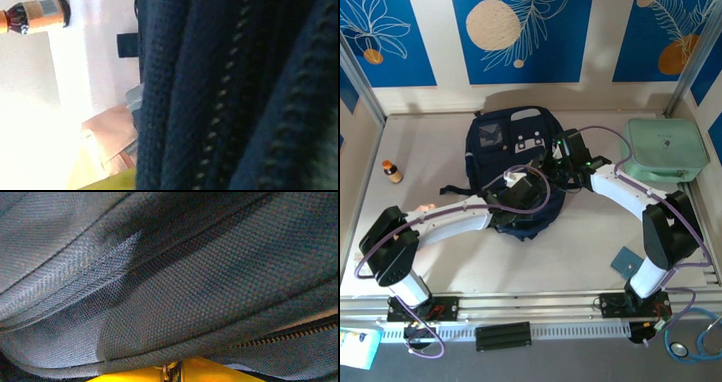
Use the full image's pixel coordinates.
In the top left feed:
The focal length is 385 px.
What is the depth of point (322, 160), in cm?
4.7
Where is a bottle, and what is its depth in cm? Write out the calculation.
Location: (29, 15)
Edge pixels: (27, 1), (32, 32)
Apparent size = √((32 − 27)² + (32 − 1)²) = 31 px
Physical size ≈ 4.3 cm
Depth = focal length × physical size / apparent size = 385 × 4.3 / 31 = 53.4 cm
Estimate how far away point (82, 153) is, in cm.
43.4
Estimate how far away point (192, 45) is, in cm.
6.1
